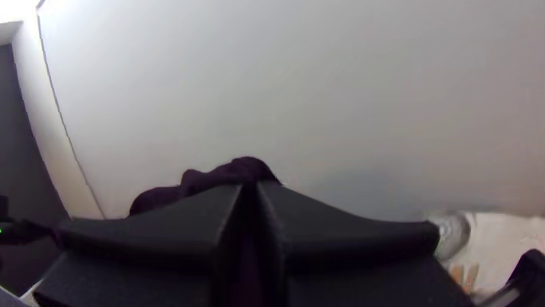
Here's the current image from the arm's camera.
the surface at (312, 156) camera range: 65.4 cm
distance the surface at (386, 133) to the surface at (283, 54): 30.4 cm
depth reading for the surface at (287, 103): 61.3 cm
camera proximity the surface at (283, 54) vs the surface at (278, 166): the surface at (283, 54)
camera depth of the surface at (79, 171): 104.6 cm
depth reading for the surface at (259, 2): 52.4 cm
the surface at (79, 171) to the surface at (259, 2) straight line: 115.6 cm
